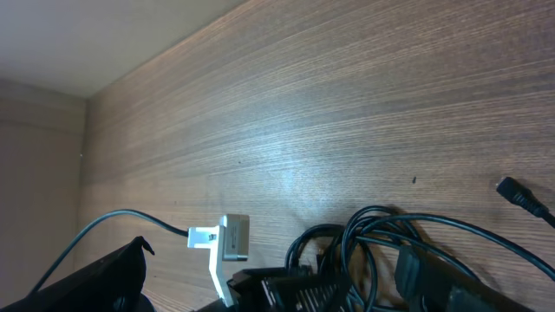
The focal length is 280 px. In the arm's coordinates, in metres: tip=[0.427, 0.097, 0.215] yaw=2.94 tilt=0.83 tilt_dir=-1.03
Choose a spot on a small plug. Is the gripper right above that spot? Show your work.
Small plug: pixel (517, 194)
Where the gripper would land: (412, 219)
Offset right in the picture ≈ 0.079 m
Offset up in the picture ≈ 0.023 m
Picture right, in the arm's axes = (cos(yaw), sin(yaw)) = (cos(2.94), sin(2.94)) = (-0.980, 0.200)
Picture up, in the arm's axes = (-sin(yaw), cos(yaw)) = (-0.200, -0.980)
Move = offset right × picture right + offset up × picture up = 0.079 × (-0.980, 0.200) + 0.023 × (-0.200, -0.980) = (-0.082, -0.007) m
Goal = tip + move = (0.427, 0.097) + (-0.082, -0.007) = (0.345, 0.090) m
Distance to move = √((-0.082)² + (-0.007)²) = 0.082 m
Lined up (within 0.02 m)? 0.082 ≥ 0.02, so no
